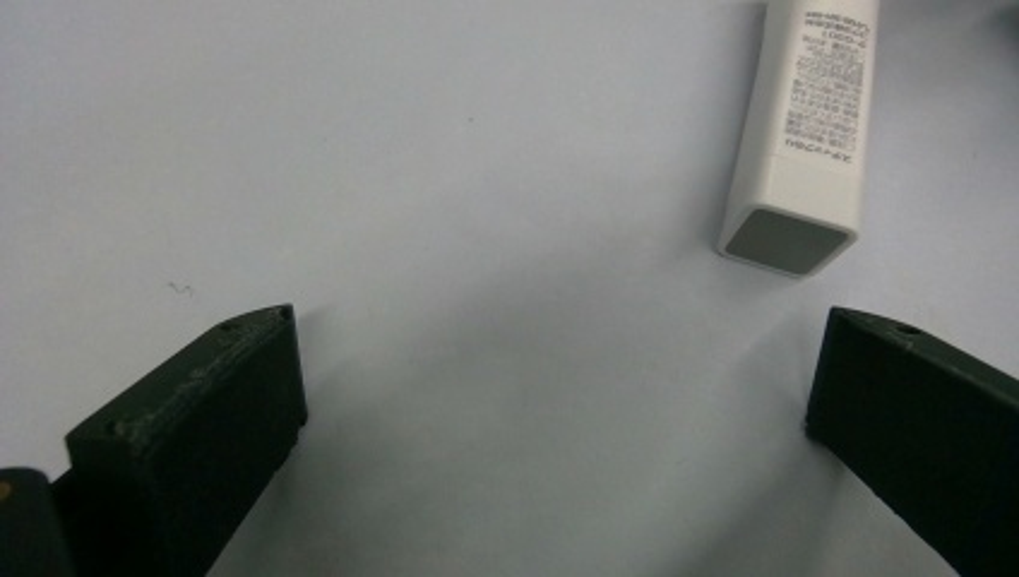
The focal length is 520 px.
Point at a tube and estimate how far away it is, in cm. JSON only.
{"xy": [808, 133], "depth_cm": 10.2}
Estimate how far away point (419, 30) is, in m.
0.15
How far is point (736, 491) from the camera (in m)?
0.09
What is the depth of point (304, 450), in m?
0.10
